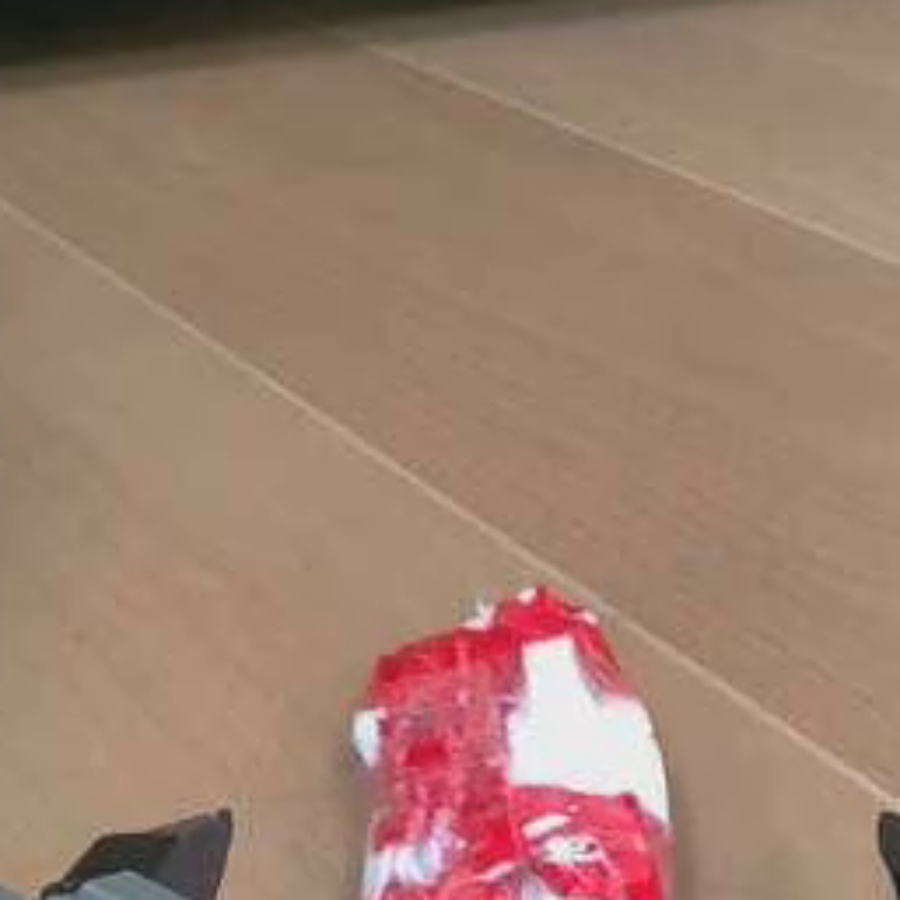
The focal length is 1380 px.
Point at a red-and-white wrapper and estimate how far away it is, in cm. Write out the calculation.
Location: (516, 772)
Opposite edges: (369, 773), (667, 773)
Apparent span = 667 - 369 = 298 px
Physical span ~ 5.4 cm
Depth = focal length * physical span / apparent span = 1380 * 5.4 / 298 = 25.0 cm
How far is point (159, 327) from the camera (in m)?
0.389
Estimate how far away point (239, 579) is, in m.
0.315
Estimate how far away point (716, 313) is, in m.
0.362
